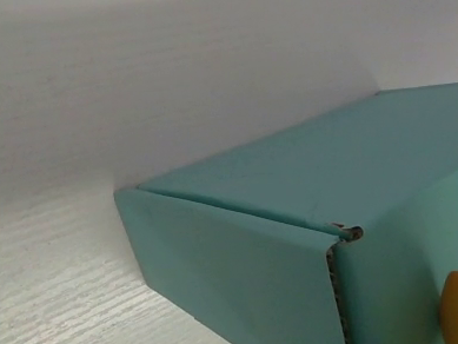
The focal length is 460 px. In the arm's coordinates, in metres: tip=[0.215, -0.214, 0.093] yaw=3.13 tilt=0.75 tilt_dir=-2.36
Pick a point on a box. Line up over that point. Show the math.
Box: at (311, 242)
Going straight down, the gripper lands at: (75, 238)
Gap right in the picture ≈ 0.013 m
Gap up in the picture ≈ 0.013 m
Picture right, in the arm's axes = (cos(yaw), sin(yaw)) = (cos(3.13), sin(3.13)) = (-1.000, 0.012)
Picture up, in the arm's axes = (-sin(yaw), cos(yaw)) = (-0.012, -1.000)
Move = gap right × picture right + gap up × picture up = 0.013 × (-1.000, 0.012) + 0.013 × (-0.012, -1.000) = (-0.013, -0.013) m
New position = tip + move = (0.215, -0.214) + (-0.013, -0.013) = (0.202, -0.227) m
Distance to move = √((-0.013)² + (-0.013)²) = 0.018 m
Lined up before moving (within 0.02 m)? 0.018 < 0.02, so yes
